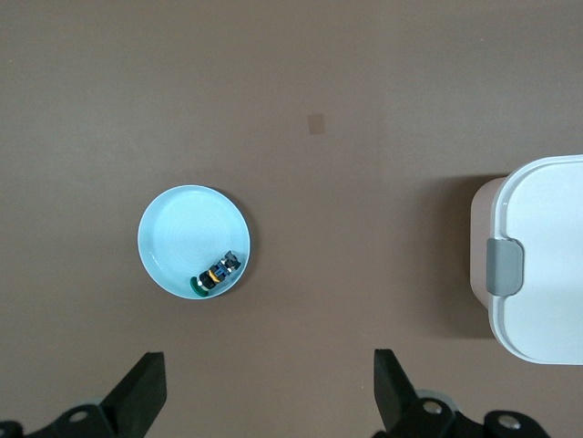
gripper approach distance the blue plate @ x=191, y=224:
41.5 centimetres
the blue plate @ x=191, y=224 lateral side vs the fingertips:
left
